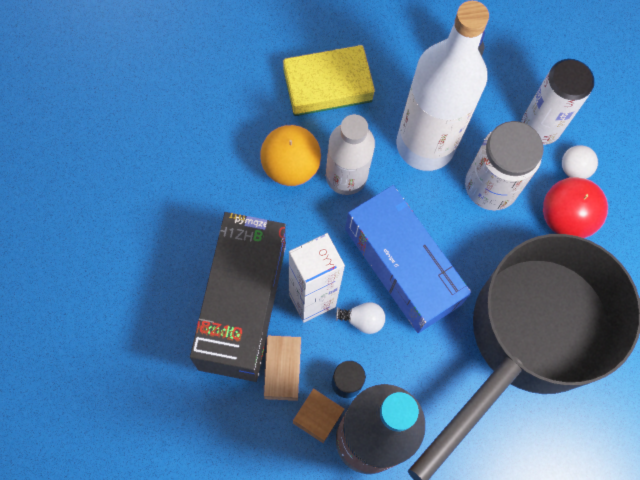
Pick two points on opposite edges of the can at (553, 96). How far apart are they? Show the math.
Actual size ≈ 5.1 cm
Edges: (540, 87), (576, 112)
Size in pixels = √((576 - 540)² + (112 - 87)²) = 44 px
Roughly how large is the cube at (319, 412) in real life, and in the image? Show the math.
Actual size ≈ 4.3 cm
Edges: (307, 432), (328, 399)
Size in pixels = √((328 - 307)² + (432 - 399)²) = 39 px
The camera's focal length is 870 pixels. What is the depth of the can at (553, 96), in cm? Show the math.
Distance = focal length · actual size / size in pixels = 870 · 5.1 / 44 = 100.8 cm
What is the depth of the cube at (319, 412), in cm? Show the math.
Distance = focal length · actual size / size in pixels = 870 · 4.3 / 39 = 95.9 cm
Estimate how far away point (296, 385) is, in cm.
98.8
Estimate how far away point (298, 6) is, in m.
1.167
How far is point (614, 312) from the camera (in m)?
1.026
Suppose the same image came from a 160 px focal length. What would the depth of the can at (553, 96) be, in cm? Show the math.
Distance = focal length · actual size / size in pixels = 160 · 5.1 / 44 = 18.5 cm
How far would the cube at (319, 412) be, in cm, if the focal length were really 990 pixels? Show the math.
Distance = focal length · actual size / size in pixels = 990 · 4.3 / 39 = 109.2 cm
